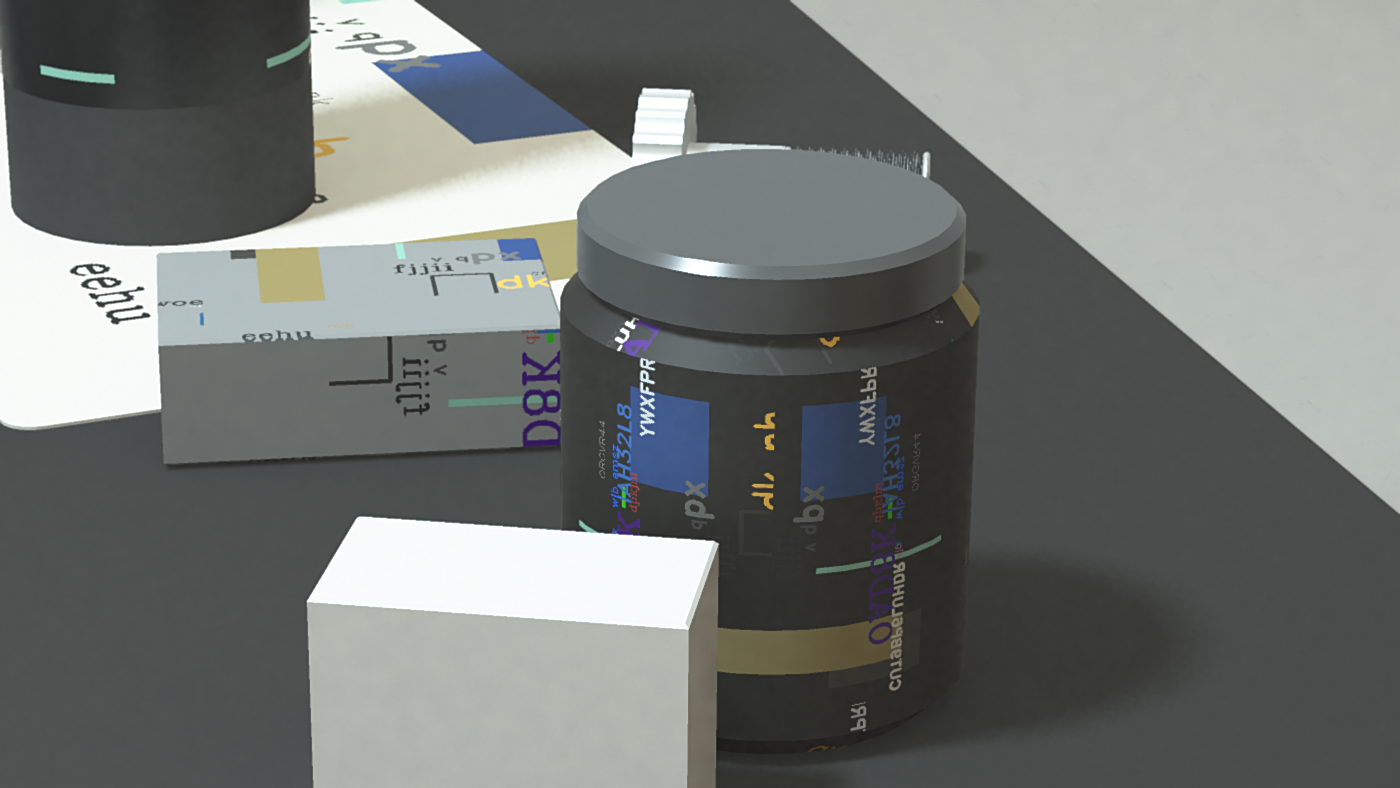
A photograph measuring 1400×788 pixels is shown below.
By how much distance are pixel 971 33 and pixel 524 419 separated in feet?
11.706

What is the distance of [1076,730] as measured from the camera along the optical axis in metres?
0.704

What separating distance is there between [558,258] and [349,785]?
341 millimetres

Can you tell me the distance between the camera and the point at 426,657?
2.076 feet

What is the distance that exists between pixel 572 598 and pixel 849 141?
46.1 cm

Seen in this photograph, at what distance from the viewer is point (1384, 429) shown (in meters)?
3.136

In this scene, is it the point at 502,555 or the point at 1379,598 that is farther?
the point at 1379,598

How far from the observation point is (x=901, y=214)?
68.4 cm

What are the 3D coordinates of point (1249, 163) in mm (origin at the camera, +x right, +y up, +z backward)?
(611, 256, -3866)

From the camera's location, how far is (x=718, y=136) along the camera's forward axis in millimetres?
1077

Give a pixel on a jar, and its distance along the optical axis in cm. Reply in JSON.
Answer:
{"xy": [784, 422], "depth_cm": 66.1}

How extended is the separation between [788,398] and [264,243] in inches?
13.74

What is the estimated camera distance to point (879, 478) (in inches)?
26.41

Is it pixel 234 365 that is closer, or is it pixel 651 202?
pixel 651 202

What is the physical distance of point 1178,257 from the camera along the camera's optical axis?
356.8 cm

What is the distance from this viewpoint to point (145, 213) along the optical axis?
0.969 m

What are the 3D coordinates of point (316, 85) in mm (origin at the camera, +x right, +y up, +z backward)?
(-124, 100, -1121)

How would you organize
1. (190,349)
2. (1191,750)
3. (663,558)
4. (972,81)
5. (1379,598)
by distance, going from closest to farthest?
(663,558) < (1191,750) < (1379,598) < (190,349) < (972,81)
